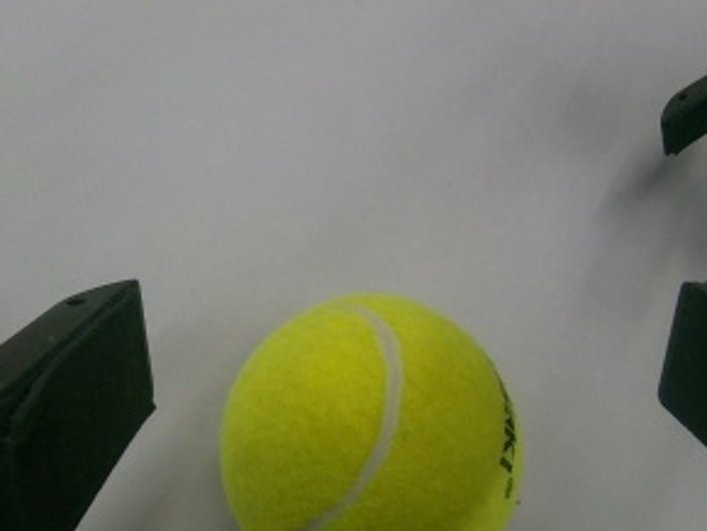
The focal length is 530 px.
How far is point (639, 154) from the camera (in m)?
0.241
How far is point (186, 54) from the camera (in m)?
0.190
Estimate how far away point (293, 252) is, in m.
0.173
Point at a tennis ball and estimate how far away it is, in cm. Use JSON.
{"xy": [371, 437], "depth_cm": 9.1}
